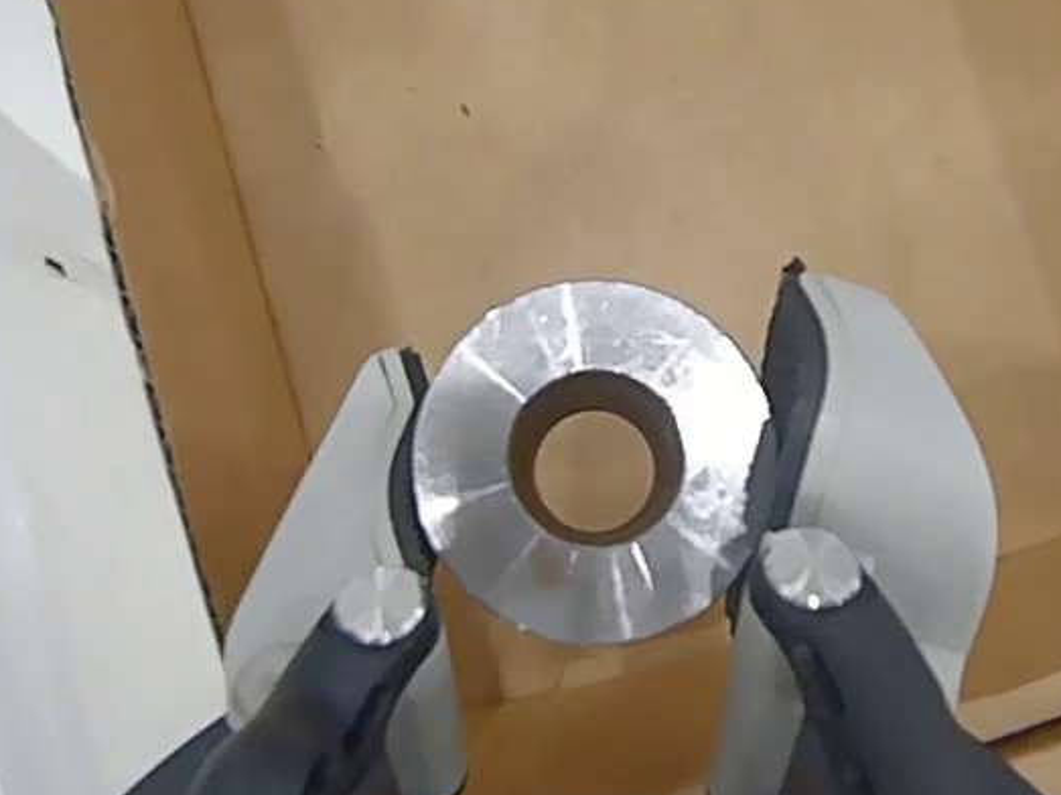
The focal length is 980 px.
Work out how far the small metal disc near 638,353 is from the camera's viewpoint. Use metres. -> about 0.112 metres
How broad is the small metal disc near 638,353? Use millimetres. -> about 37 millimetres
